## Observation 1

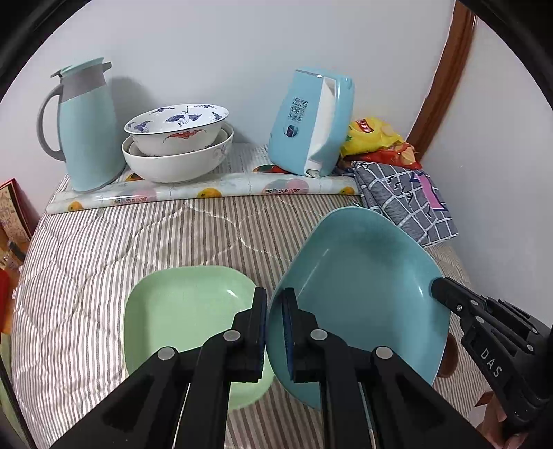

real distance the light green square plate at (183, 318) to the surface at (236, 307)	5.9 centimetres
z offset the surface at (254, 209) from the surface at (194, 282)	11.4 centimetres
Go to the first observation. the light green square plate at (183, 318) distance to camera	19.7 centimetres
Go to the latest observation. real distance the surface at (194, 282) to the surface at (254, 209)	15.5 centimetres
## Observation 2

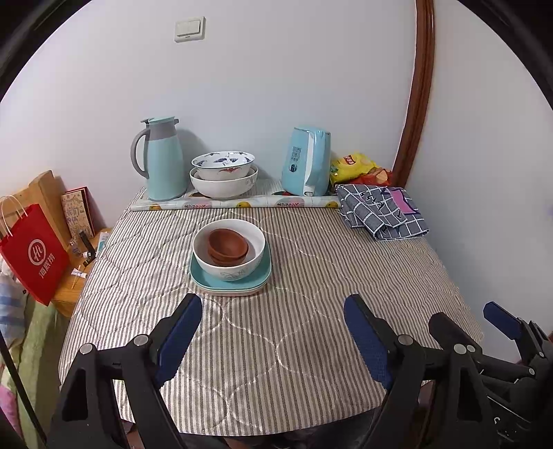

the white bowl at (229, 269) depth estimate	30.9 centimetres
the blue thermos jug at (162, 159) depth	48.7 centimetres
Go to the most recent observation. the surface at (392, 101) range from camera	57.3 centimetres
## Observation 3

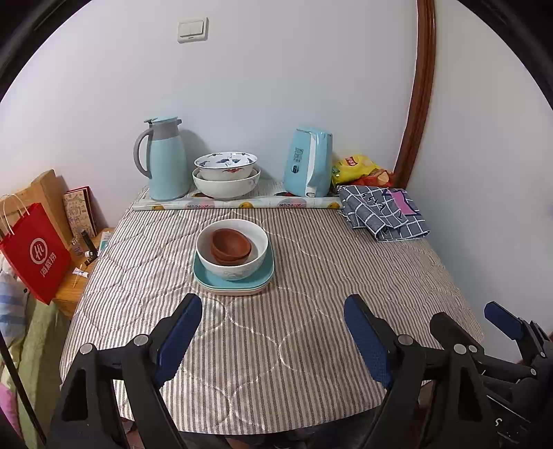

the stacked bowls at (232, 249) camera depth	37.6 centimetres
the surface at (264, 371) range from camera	26.2 centimetres
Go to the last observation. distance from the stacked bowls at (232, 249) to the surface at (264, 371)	21.5 centimetres
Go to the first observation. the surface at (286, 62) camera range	32.8 centimetres
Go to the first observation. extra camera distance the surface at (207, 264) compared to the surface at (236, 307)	4.2 centimetres
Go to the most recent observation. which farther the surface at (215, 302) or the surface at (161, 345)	the surface at (215, 302)
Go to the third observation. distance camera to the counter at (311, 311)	34.4 centimetres
